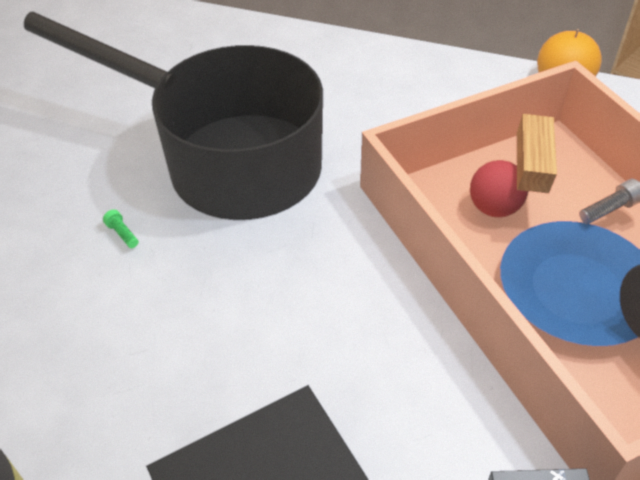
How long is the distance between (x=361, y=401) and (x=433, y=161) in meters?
0.295

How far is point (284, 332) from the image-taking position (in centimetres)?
66.4

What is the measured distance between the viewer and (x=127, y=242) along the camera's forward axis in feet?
2.369

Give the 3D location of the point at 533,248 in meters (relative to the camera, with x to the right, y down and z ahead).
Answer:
(0.202, 0.008, 0.706)

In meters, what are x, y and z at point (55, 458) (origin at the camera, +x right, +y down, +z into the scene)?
(-0.208, 0.172, 0.588)

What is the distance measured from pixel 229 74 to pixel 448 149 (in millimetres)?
252

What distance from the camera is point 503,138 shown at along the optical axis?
0.823 meters

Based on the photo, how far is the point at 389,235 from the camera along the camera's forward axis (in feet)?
2.424

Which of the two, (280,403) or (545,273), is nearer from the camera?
(280,403)

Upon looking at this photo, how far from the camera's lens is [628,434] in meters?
0.591

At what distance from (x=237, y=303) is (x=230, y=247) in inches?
2.73

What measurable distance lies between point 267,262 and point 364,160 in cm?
14.2

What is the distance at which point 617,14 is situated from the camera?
2645 mm

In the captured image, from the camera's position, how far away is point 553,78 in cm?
79.0

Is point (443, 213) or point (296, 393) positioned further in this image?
point (443, 213)

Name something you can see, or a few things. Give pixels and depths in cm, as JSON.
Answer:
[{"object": "ball", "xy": [497, 189], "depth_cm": 70.8}]

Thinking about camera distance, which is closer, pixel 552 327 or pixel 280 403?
pixel 280 403

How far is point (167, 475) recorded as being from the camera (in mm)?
530
